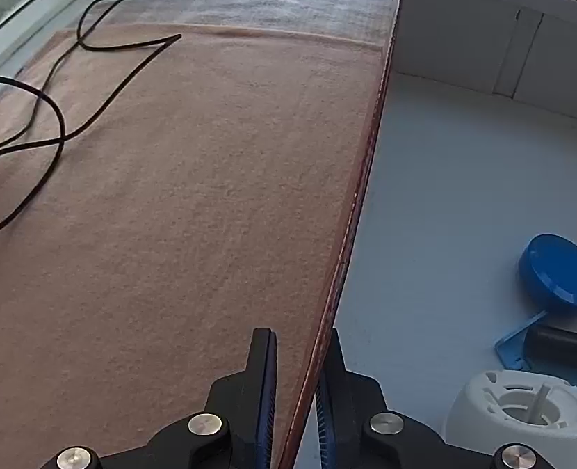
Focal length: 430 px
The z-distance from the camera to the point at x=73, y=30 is 14in.
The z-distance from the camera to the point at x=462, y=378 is 7in.
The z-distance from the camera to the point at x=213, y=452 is 3in.
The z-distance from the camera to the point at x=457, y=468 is 3in.
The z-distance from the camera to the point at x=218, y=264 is 9in.
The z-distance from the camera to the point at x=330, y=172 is 10in.
